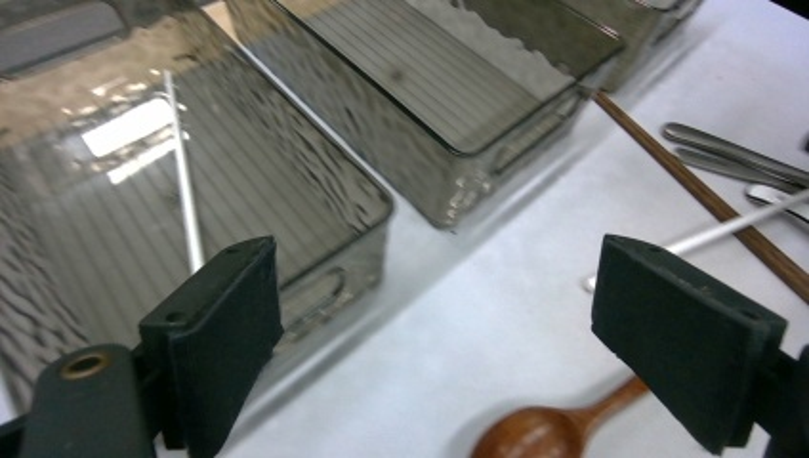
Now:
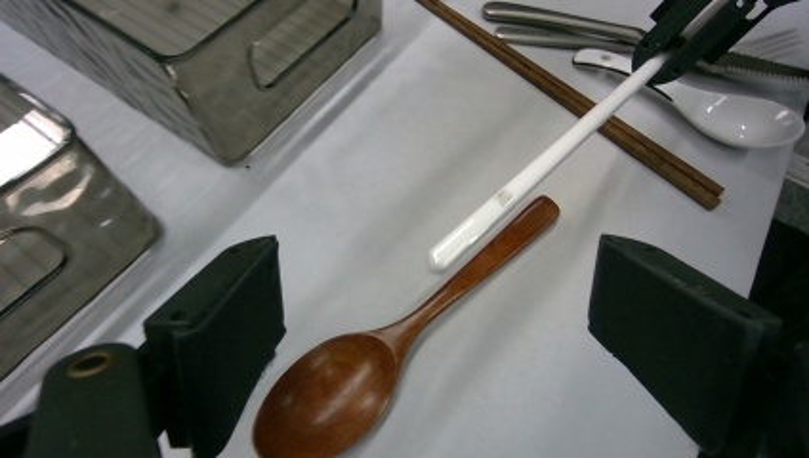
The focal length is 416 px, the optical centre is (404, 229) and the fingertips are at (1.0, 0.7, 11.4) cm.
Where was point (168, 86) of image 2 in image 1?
[438, 168]
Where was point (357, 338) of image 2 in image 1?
[548, 413]
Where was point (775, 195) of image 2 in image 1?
out of view
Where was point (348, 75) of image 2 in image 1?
[541, 166]
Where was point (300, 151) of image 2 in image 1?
[498, 228]
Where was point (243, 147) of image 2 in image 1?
[454, 216]
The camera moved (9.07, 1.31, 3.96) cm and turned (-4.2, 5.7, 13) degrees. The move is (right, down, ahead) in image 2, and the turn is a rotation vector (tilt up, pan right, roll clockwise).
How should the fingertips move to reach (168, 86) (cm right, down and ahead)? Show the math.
In image 1: (438, 168)
Lens distortion: small
With the camera's turn undone = (438, 168) rotated by (4.2, -5.7, -13) degrees = (379, 135)
Disparity in x = 379 - 168 = 211 px
Pixels from centre = 379 - 404 = -25 px
Depth = (focal length * move right - pixels from centre * move ahead) / disparity = (416 * 9.07 - (-25) * 3.96) / 211 = (3773.12 - (-99)) / 211 = 3872.12 / 211 = 18.4 cm
Right of the camera ~ -10.6 cm
Down from the camera ~ -6.4 cm
From the fingertips = (right, down, depth) - fingertips = (-10.6, -6.4, 18.4) - (1.0, 0.7, 11.4) = (-11.6, -7.1, 7.0) cm
Would the fingertips close on that exact spot? no
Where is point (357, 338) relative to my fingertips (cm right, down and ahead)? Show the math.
In image 1: (548, 413)
Lens distortion: small
With the camera's turn undone = (548, 413) rotated by (4.2, -5.7, -13) degrees = (532, 343)
Disparity in x = 532 - 357 = 175 px
Pixels from centre = 532 - 404 = 128 px
Depth = (focal length * move right - pixels from centre * move ahead) / disparity = (416 * 9.07 - 128 * 3.96) / 175 = (3773.12 - 506.88) / 175 = 3266.24 / 175 = 18.7 cm
Right of the camera = (x - centre x) * depth / focal length = (357 - 404) * 18.7 / 416 = -2.1 cm
Down from the camera = (y - centre y) * depth / focal length = (338 - 229) * 18.7 / 416 = 4.9 cm
From the fingertips = (right, down, depth) - fingertips = (-2.1, 4.9, 18.7) - (1.0, 0.7, 11.4) = (-3.1, 4.2, 7.3) cm
Would the fingertips close on that exact spot? no
